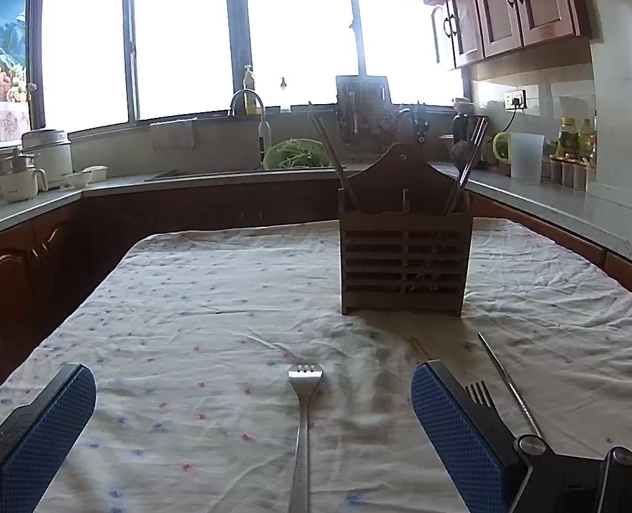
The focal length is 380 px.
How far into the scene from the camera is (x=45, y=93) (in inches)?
72.17

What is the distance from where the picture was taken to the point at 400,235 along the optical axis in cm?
40.3

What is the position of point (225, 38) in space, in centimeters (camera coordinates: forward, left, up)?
(189.3, 46.8, 124.0)

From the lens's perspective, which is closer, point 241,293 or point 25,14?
point 241,293

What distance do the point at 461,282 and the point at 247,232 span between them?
0.43 metres

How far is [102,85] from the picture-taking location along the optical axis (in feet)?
6.17

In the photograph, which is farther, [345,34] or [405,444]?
[345,34]

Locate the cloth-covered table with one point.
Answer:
(206, 320)

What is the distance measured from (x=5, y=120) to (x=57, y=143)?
53.8 centimetres

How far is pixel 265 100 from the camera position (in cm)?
193.8

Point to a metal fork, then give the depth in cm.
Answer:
(301, 454), 23.2 cm

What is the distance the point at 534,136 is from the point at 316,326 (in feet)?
3.54

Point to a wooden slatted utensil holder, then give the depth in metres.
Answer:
(403, 257), 0.409 metres

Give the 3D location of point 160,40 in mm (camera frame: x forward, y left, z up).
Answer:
(1858, 856, 1277)

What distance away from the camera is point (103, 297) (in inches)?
18.44

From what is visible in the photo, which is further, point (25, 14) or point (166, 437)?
point (25, 14)

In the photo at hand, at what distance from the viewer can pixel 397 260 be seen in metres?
0.41

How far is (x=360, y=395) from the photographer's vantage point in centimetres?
29.2

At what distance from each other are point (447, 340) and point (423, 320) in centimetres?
4.6

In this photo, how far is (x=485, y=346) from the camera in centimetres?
35.3
